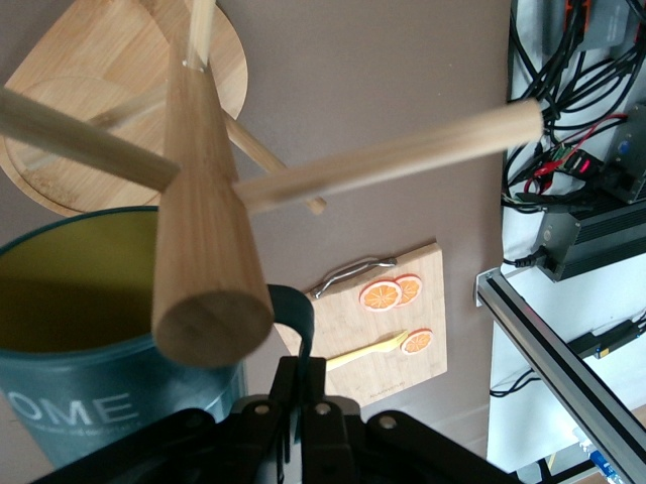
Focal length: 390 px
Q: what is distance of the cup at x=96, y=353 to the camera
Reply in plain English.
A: Relative to the camera, the cup at x=96, y=353 sits at a depth of 0.104 metres.
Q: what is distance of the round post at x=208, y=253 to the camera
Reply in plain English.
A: Relative to the camera, the round post at x=208, y=253 sits at a depth of 0.088 metres.
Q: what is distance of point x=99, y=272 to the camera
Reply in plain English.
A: Relative to the camera, point x=99, y=272 sits at a depth of 0.162 metres.
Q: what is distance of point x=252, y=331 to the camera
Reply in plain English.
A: Relative to the camera, point x=252, y=331 sits at a depth of 0.087 metres.
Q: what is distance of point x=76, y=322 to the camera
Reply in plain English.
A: Relative to the camera, point x=76, y=322 sits at a depth of 0.160 metres.
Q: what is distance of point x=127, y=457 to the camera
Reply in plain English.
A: Relative to the camera, point x=127, y=457 sits at a depth of 0.097 metres.
